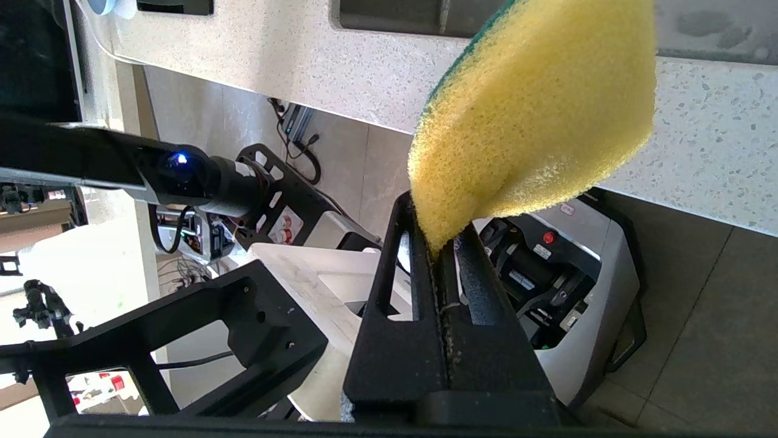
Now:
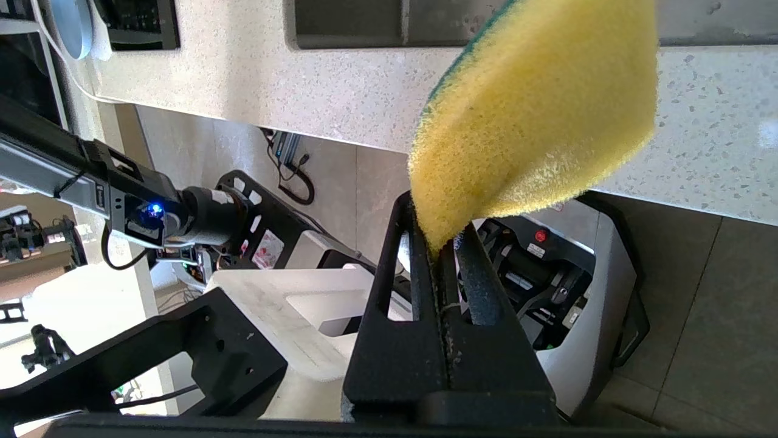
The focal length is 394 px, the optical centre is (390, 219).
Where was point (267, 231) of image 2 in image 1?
[286, 208]
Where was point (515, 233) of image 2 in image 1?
[522, 233]
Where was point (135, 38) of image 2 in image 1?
[166, 1]
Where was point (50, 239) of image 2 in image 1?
[50, 196]
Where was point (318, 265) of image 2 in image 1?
[338, 246]
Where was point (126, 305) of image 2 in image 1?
[126, 268]
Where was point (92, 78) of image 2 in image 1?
[113, 35]
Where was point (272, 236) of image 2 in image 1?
[291, 213]
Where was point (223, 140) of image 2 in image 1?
[231, 111]
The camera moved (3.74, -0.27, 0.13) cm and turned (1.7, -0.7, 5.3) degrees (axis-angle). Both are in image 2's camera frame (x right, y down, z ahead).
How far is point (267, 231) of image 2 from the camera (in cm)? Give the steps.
Same point in image 1: (286, 208)
Lens distortion: small
With the camera's turn undone = (286, 208) rotated by (-1.7, 0.7, -5.3) degrees = (291, 229)
Parallax in x = 291 - 267 = 24 px
Pixels from centre = 291 - 390 = -99 px
Depth = (focal length * move right - pixels from centre * move ahead) / parallax = (394 * 3.74 - (-99) * 0.13) / 24 = (1473.56 - (-12.87)) / 24 = 1486.43 / 24 = 61.9 cm
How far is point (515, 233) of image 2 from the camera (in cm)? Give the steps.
Same point in image 1: (522, 233)
Lens distortion: small
With the camera's turn undone = (522, 233) rotated by (-1.7, 0.7, -5.3) degrees = (529, 232)
Parallax in x = 529 - 515 = 14 px
Pixels from centre = 529 - 390 = 139 px
Depth = (focal length * move right - pixels from centre * move ahead) / parallax = (394 * 3.74 - 139 * 0.13) / 14 = (1473.56 - 18.07) / 14 = 1455.49 / 14 = 104.0 cm
